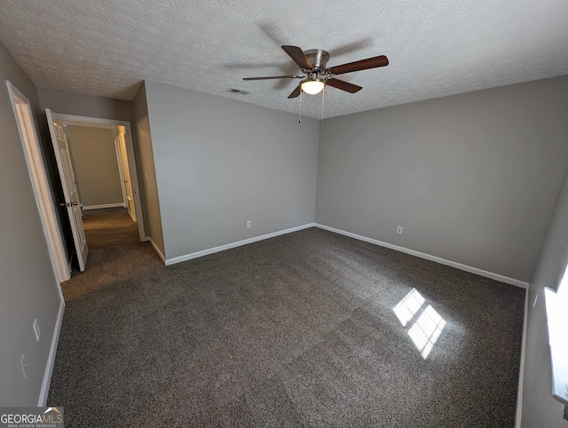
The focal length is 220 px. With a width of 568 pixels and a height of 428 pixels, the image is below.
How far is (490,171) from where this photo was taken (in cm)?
284

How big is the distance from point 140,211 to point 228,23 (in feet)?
11.6

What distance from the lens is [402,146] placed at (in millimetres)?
3578

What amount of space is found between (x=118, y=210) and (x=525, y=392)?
8.08 meters

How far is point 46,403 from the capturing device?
4.55 ft

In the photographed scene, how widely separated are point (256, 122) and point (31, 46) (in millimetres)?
2533

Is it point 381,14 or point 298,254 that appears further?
point 298,254

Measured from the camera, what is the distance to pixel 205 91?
3.05m

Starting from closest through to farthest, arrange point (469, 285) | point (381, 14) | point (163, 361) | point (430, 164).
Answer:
point (381, 14), point (163, 361), point (469, 285), point (430, 164)

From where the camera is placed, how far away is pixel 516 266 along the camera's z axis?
9.12 ft

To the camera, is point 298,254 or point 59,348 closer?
point 59,348

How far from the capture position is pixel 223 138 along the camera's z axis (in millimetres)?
3416

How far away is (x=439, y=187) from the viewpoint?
3273 mm

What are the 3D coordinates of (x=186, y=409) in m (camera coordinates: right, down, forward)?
(-0.60, 1.21, 1.37)

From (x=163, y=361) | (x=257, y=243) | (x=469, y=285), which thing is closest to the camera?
(x=163, y=361)

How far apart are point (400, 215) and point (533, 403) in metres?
2.91

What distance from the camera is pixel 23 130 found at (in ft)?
7.41

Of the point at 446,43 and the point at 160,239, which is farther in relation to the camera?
the point at 160,239

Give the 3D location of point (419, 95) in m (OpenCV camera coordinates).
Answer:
(1.84, -1.61, 3.01)

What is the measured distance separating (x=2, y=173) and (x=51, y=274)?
1.15 metres

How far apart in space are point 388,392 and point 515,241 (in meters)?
2.65

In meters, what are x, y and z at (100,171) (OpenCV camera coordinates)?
(-5.48, -1.26, 6.62)

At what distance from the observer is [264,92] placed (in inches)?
119
